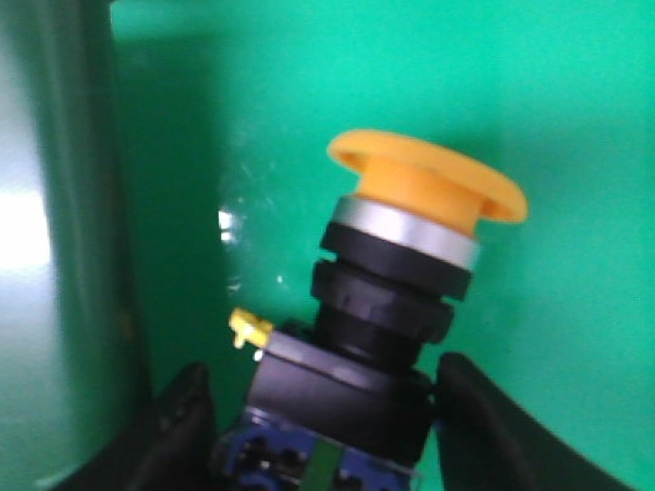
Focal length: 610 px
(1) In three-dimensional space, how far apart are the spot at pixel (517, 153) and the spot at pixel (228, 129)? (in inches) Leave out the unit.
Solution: 3.2
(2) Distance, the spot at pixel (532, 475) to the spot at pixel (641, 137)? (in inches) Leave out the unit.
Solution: 5.1
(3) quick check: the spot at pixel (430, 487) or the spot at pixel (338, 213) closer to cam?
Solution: spot at pixel (338, 213)
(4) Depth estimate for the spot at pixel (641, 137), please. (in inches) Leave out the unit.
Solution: 6.8
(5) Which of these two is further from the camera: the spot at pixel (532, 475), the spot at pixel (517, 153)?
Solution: spot at pixel (517, 153)
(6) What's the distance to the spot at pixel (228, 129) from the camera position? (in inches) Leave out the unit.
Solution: 6.5
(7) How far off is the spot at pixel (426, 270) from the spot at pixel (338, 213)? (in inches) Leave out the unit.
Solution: 0.8
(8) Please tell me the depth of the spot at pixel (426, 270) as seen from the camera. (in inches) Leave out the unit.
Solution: 4.1
